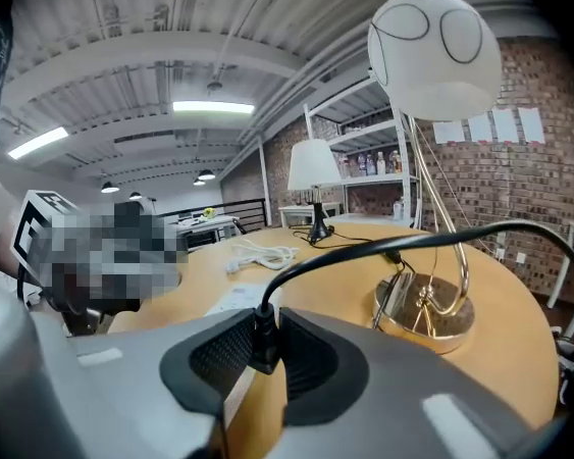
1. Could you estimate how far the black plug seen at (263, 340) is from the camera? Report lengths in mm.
94 mm
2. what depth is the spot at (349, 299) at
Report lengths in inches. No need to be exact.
9 in
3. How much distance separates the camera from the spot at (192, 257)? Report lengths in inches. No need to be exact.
19 in
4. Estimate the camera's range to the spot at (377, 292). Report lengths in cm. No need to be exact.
19 cm
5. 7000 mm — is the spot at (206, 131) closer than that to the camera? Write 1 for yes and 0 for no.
1
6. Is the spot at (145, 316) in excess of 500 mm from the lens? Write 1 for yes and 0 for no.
0
